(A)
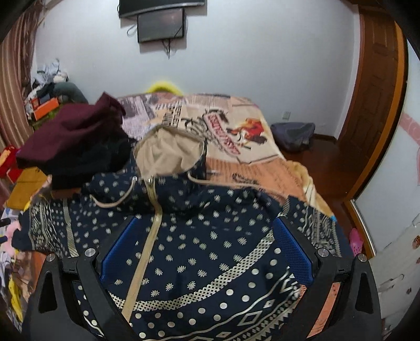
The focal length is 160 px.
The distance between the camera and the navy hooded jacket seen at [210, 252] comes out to 19.9 cm.
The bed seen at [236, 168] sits 41.5 cm from the camera.
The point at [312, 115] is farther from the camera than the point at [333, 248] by 122.6 cm.
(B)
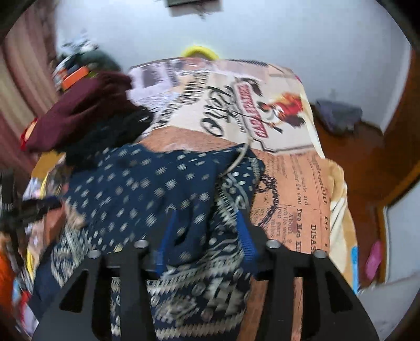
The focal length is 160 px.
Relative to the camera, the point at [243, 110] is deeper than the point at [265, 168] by 12.2 cm.
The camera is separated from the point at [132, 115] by 38.2 cm.
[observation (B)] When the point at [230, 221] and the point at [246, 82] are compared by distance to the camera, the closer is the point at [230, 221].
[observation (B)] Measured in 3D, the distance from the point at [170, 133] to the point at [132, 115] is 13.8 cm.
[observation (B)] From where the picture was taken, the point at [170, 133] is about 35.0 cm away.
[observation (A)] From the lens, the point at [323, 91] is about 120.6 cm away.
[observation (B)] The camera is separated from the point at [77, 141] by 27.7 cm.
